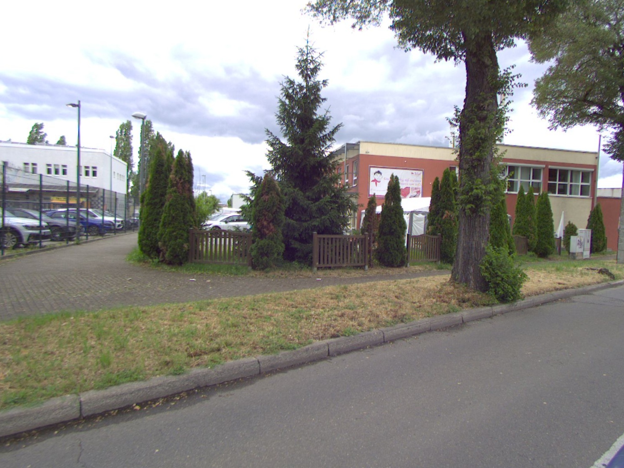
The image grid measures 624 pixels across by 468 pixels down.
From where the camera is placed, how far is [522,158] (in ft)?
94.2

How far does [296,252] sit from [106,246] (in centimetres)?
975

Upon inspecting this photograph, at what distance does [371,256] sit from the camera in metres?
13.5

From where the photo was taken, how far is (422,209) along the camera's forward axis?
69.6 ft

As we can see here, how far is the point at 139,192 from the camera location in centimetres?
1538

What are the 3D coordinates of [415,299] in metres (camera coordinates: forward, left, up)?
(7.47, -1.87, -1.14)

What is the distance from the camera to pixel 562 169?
3254cm

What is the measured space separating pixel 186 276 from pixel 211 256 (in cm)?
270

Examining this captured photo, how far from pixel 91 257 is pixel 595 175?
107 ft

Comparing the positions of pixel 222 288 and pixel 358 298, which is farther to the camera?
pixel 222 288

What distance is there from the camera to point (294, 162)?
13.9 metres

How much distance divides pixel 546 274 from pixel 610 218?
23.2 meters

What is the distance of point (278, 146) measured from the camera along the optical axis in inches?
542

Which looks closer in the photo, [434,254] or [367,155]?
[434,254]

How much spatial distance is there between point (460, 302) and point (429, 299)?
1.85ft

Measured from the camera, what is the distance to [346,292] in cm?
792

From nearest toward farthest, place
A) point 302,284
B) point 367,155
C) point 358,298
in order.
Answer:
point 358,298 < point 302,284 < point 367,155

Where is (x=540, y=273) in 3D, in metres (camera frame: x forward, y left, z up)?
(12.68, -6.96, -1.15)

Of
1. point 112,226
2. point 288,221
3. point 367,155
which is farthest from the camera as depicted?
point 367,155

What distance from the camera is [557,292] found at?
391 inches

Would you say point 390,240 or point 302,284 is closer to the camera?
point 302,284

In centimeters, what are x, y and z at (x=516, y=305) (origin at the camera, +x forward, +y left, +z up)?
(839, -414, -139)

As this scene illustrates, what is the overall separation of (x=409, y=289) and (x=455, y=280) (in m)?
1.22
